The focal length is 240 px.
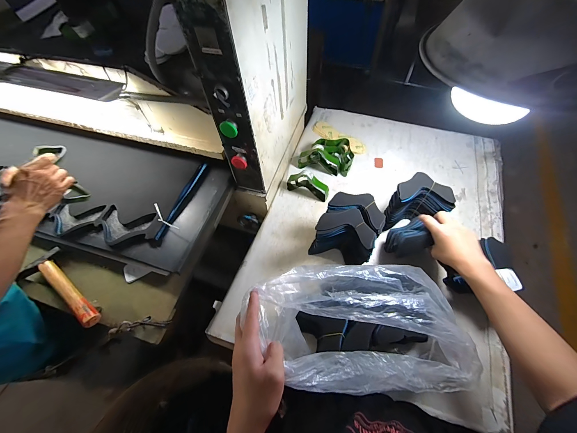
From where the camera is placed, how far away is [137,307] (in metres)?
0.587

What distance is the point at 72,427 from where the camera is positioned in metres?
1.235

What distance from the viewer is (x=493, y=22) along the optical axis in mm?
304

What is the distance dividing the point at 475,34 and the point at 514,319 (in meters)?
0.431

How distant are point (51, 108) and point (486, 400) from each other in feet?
4.874

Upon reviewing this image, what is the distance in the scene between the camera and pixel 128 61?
672 millimetres

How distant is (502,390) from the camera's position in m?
0.557

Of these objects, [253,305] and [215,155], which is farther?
[215,155]

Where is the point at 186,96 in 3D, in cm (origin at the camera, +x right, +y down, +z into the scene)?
(-24.7, -28.9, 58.4)

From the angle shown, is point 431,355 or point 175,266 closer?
point 431,355

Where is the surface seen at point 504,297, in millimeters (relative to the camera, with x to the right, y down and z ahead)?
(367, 138, 413)

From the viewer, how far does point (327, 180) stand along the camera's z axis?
0.877 m

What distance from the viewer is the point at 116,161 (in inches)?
29.26

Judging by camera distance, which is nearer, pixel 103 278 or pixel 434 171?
pixel 103 278

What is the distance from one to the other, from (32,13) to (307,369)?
1273 mm

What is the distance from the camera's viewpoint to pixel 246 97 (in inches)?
19.07

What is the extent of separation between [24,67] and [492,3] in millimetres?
951

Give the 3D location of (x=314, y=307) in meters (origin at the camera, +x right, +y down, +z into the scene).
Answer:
(0.043, 0.152, 0.403)

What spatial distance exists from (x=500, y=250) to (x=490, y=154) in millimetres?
490

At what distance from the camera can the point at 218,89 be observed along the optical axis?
468mm

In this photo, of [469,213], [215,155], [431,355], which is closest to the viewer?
[431,355]

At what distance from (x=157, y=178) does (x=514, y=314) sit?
34.60 inches

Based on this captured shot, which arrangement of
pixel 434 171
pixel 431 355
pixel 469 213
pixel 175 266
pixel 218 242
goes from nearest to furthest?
1. pixel 431 355
2. pixel 175 266
3. pixel 469 213
4. pixel 434 171
5. pixel 218 242
